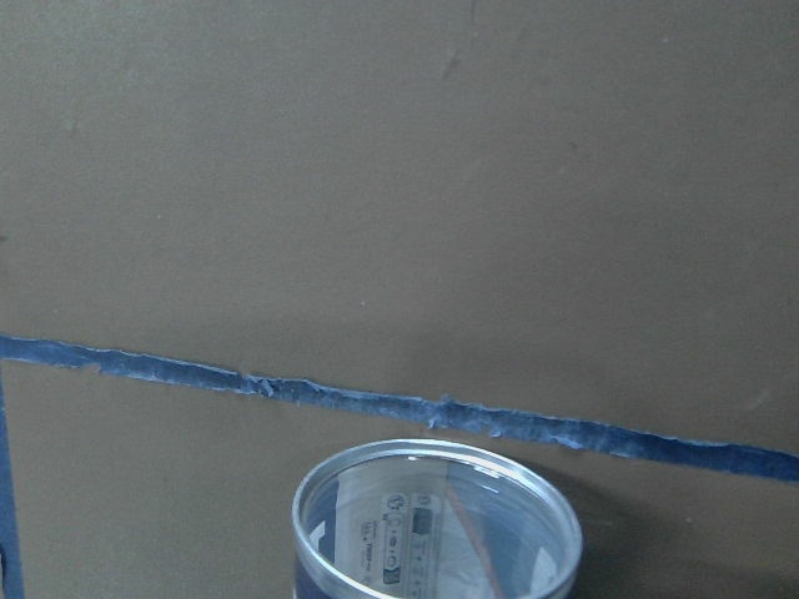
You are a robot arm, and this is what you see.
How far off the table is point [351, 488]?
16 millimeters
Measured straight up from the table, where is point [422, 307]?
0 millimeters
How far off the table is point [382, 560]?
17 millimeters
